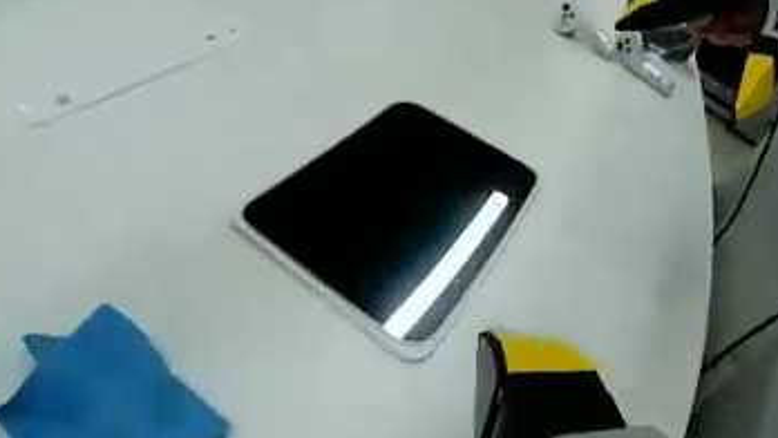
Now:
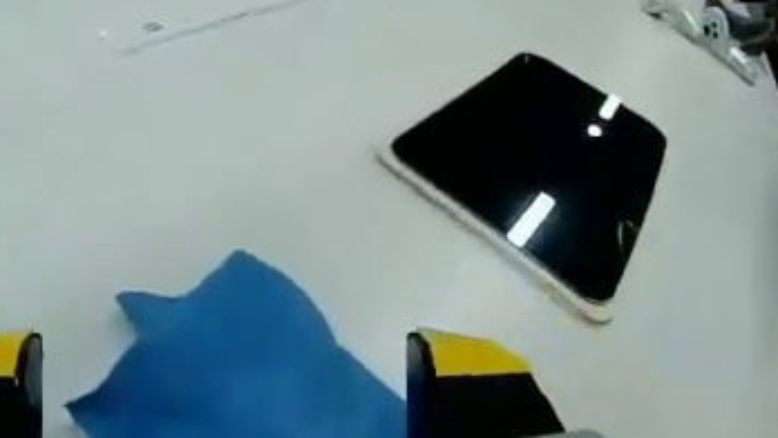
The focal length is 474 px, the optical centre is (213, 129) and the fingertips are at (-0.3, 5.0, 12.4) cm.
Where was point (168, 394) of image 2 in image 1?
[58, 406]
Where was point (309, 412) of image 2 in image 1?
[151, 422]
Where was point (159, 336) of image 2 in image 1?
[50, 365]
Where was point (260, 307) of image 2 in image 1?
[118, 347]
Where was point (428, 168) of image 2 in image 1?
[272, 230]
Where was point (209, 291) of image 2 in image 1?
[82, 334]
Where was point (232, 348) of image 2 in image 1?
[99, 376]
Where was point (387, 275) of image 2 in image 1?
[227, 323]
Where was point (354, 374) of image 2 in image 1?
[183, 396]
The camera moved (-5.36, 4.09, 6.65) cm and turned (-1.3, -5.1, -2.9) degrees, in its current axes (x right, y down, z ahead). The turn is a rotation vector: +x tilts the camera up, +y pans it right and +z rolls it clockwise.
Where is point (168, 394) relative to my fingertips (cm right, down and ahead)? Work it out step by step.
Same point in image 1: (58, 406)
Lens distortion: too large to triangulate
Depth ~ 14.8 cm
Right of the camera ~ -1.6 cm
Down from the camera ~ 9.4 cm
Offset = (right, down, depth) - fingertips = (-1.6, 9.4, 14.8) - (-0.3, 5.0, 12.4) = (-1.3, 4.4, 2.4) cm
If I closed now, would that point be between the fingertips? no
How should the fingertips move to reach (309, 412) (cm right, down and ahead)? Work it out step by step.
Same point in image 1: (151, 422)
Lens distortion: too large to triangulate
Depth ~ 14.0 cm
Right of the camera ~ 3.3 cm
Down from the camera ~ 9.8 cm
Offset = (right, down, depth) - fingertips = (3.3, 9.8, 14.0) - (-0.3, 5.0, 12.4) = (3.6, 4.8, 1.6) cm
If I closed now, would that point be between the fingertips? no
